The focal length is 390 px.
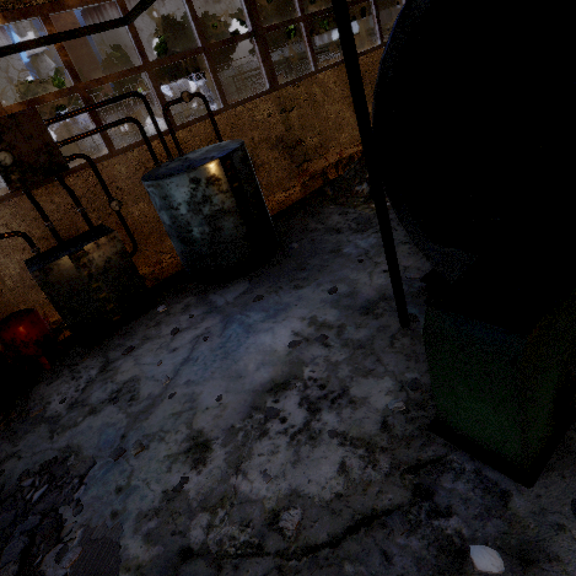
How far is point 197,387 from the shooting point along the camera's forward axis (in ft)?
16.7

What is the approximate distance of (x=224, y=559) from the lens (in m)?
3.26

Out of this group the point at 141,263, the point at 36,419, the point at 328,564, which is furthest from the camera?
the point at 141,263

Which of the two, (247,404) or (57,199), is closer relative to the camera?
(247,404)

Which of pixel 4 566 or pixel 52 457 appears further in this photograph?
pixel 52 457

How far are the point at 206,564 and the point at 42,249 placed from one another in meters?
5.89

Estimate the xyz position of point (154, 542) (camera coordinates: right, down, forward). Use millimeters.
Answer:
(-1178, 2220, 3550)

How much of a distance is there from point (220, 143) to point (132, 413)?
17.2 feet

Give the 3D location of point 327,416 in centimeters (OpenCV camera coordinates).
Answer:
(40, 131, 411)

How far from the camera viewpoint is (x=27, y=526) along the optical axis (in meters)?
4.05

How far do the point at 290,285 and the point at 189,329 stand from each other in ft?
5.85

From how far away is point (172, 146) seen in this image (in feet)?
25.4

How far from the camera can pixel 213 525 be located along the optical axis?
11.6ft

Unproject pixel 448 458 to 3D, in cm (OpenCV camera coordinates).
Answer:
(134, 142, 340)

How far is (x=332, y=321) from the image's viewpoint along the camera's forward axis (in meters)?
5.41

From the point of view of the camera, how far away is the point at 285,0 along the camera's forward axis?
27.7 m

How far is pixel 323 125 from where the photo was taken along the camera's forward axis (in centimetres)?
996

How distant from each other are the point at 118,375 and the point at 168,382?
1035mm

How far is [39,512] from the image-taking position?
416 centimetres

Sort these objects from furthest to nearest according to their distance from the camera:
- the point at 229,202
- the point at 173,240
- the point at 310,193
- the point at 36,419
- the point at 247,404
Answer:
the point at 310,193, the point at 173,240, the point at 229,202, the point at 36,419, the point at 247,404

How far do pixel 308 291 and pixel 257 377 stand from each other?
182 centimetres

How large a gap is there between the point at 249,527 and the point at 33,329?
16.2 ft

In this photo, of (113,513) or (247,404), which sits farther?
(247,404)
